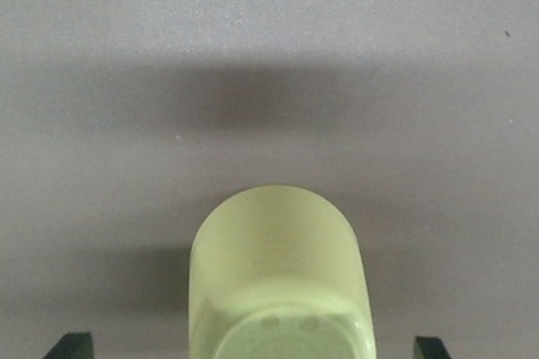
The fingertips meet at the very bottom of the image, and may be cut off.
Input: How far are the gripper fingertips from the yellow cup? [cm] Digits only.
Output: 1.7
